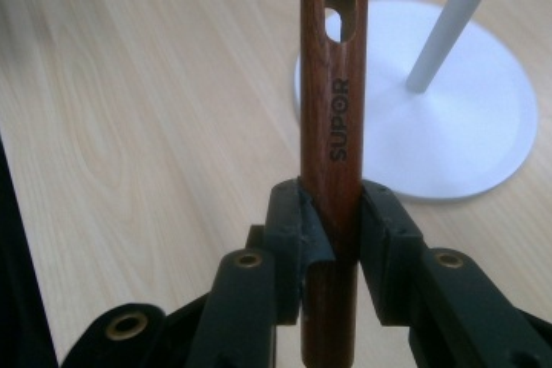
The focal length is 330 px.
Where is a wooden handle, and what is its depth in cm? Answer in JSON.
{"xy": [331, 59], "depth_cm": 8.7}
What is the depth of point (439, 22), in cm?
23.2
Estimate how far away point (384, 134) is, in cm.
26.6
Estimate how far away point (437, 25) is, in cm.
23.5
